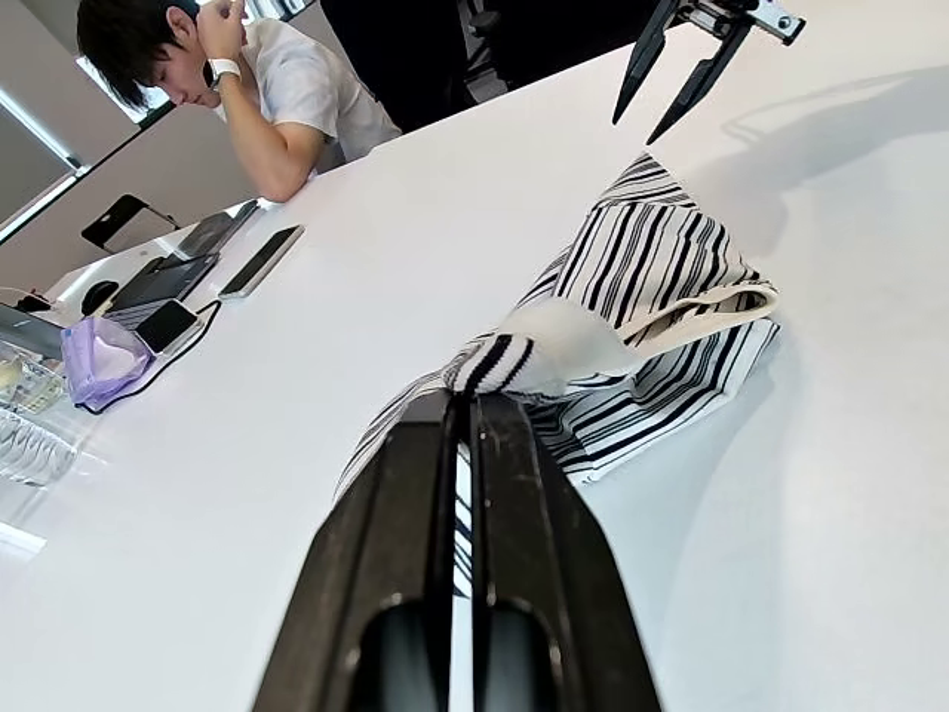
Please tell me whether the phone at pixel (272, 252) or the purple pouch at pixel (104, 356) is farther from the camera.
The phone.
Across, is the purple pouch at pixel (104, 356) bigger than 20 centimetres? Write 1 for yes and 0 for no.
0
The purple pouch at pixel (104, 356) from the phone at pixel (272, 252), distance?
26.7 centimetres.
